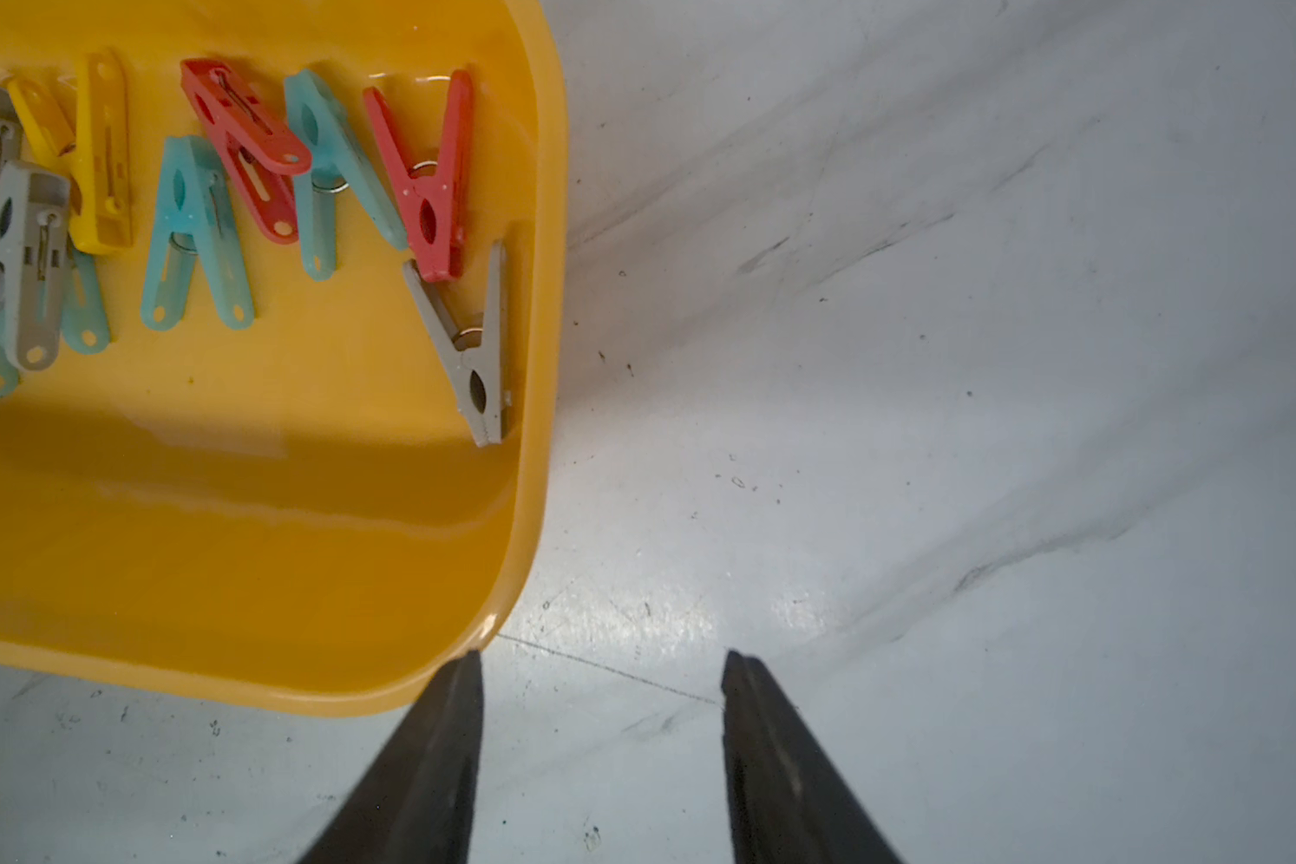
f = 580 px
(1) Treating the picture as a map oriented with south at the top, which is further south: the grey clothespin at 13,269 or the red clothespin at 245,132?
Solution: The red clothespin.
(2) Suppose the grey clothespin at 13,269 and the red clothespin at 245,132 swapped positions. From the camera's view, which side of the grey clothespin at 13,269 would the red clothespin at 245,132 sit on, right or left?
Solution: Left.
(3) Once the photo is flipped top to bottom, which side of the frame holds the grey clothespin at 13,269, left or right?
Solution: Left.
